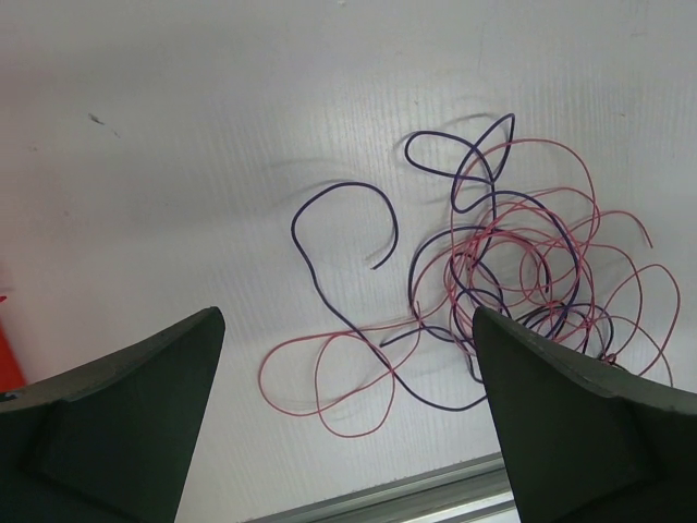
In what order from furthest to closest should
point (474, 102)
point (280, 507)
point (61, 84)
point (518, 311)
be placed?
point (280, 507) → point (518, 311) → point (474, 102) → point (61, 84)

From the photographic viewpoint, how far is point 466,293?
0.27 m

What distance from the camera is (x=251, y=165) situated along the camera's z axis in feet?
0.75

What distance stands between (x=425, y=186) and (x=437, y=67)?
0.06 metres

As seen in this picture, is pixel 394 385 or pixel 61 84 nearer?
pixel 61 84

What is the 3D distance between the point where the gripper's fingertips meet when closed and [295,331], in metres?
0.12

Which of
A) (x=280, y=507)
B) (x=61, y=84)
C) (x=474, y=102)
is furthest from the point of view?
(x=280, y=507)

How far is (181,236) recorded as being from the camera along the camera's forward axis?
0.23m

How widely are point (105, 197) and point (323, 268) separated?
12.2 cm

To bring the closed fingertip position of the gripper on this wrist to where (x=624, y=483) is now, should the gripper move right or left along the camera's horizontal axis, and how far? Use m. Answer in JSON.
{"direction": "right", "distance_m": 0.048}

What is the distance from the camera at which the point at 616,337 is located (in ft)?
0.97

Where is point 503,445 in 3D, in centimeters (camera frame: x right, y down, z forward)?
(4.8, 4.9, 12.1)

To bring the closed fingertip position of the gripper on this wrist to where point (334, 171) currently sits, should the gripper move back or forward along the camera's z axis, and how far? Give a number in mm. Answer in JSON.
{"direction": "forward", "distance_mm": 86}

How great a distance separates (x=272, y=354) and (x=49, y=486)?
198 mm

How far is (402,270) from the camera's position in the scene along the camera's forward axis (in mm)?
260

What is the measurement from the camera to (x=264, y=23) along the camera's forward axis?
0.686ft

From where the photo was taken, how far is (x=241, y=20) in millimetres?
207

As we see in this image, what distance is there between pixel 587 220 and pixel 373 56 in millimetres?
169

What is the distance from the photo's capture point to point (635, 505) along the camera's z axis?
0.218 feet

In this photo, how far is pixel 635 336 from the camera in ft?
0.98

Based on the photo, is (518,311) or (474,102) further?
(518,311)

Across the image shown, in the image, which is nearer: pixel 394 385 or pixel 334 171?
pixel 334 171

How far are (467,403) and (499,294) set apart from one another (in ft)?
0.27

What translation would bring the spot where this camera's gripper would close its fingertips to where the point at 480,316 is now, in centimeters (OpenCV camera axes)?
(5.1, -0.3, -0.5)

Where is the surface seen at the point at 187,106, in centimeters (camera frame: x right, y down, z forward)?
(-7.5, -8.5, 21.5)

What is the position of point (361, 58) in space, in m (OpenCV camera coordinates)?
(0.013, -0.113, 0.220)

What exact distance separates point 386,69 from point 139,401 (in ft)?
0.66
